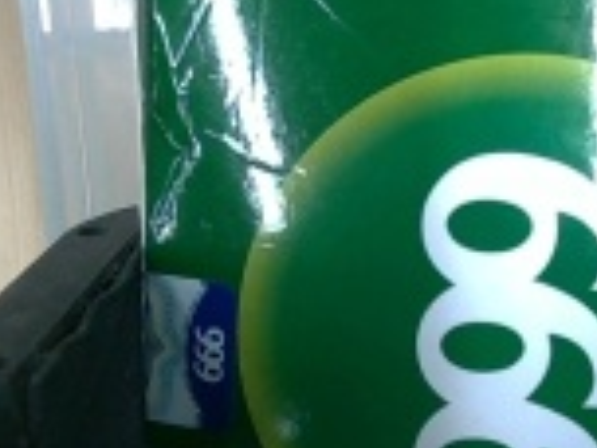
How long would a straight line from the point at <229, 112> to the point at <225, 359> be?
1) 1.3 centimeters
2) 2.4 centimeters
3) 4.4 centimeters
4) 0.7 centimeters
2)
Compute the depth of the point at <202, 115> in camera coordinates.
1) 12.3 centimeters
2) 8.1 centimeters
2)
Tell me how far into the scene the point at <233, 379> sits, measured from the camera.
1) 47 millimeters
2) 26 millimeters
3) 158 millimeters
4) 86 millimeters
4)
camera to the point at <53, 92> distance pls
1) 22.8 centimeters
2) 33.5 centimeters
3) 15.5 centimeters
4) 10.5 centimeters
1)
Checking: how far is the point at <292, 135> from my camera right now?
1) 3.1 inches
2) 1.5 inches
1)
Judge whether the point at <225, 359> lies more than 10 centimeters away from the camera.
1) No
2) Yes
1)
